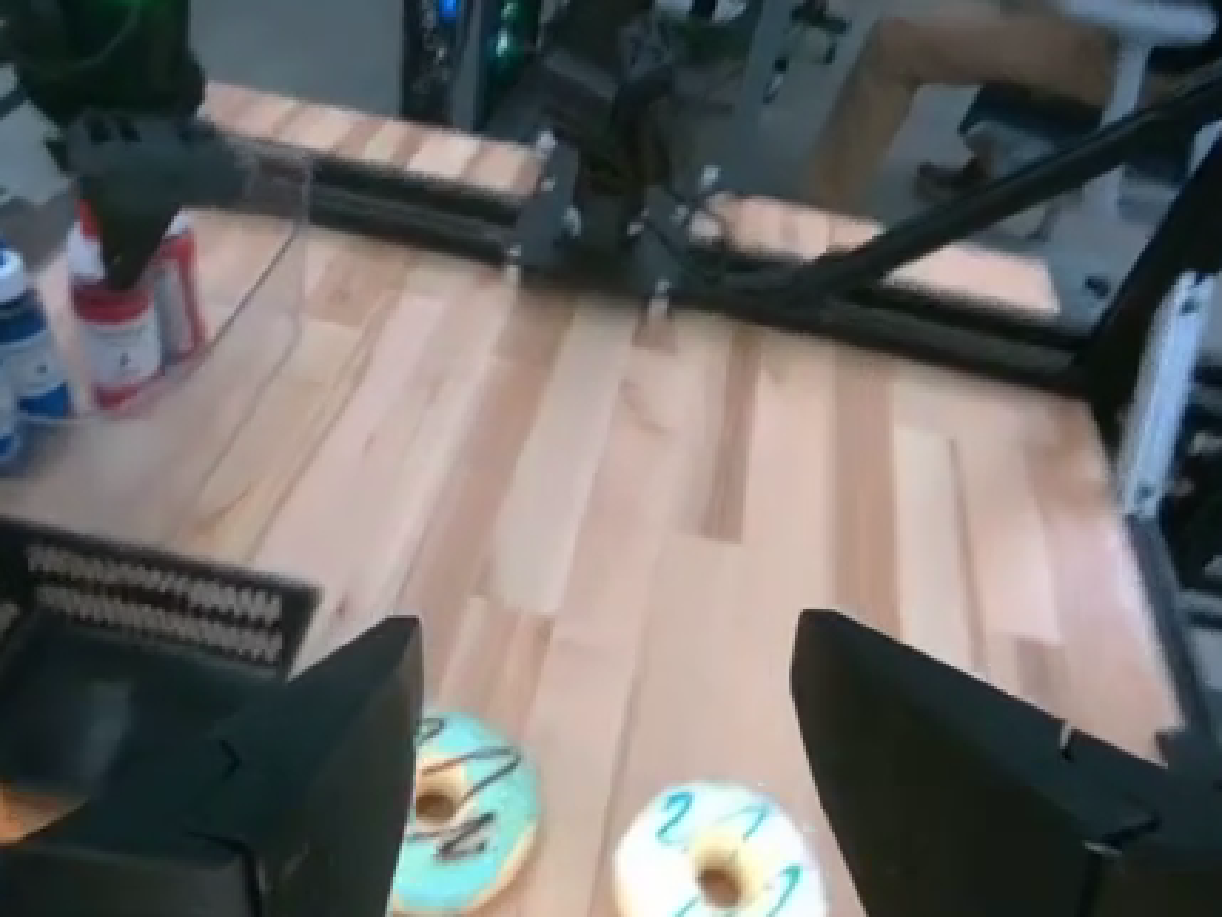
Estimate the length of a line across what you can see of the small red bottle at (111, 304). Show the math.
Real size: about 3.7 cm
Opposite edges: (72, 309), (151, 301)
Size in the image = sqrt((151 - 72)^2 + (309 - 301)^2) = 79 px
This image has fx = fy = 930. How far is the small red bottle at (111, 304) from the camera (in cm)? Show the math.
Distance from the camera = focal length * real size / size in the image = 930 * 3.7 / 79 = 43.6 cm
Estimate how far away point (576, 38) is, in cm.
56.1
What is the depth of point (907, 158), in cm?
268.4
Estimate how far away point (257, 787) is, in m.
0.06
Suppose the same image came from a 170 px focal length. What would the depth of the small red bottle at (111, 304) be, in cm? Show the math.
Distance from the camera = focal length * real size / size in the image = 170 * 3.7 / 79 = 8.0 cm
